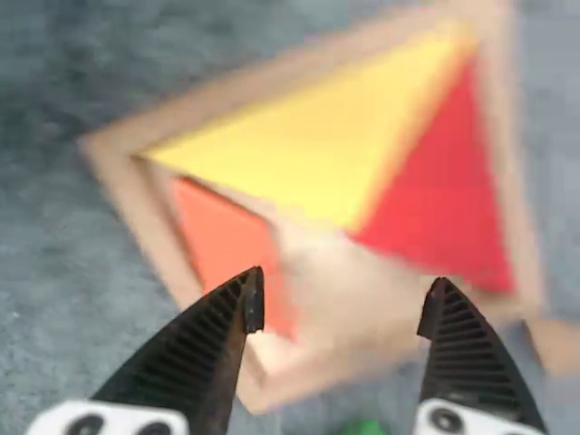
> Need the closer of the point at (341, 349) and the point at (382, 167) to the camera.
point at (382, 167)
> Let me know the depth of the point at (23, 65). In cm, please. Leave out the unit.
12.0
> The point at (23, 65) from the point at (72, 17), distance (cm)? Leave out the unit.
2.1
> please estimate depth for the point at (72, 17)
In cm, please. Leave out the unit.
11.6
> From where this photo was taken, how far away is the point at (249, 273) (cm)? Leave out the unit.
11.9
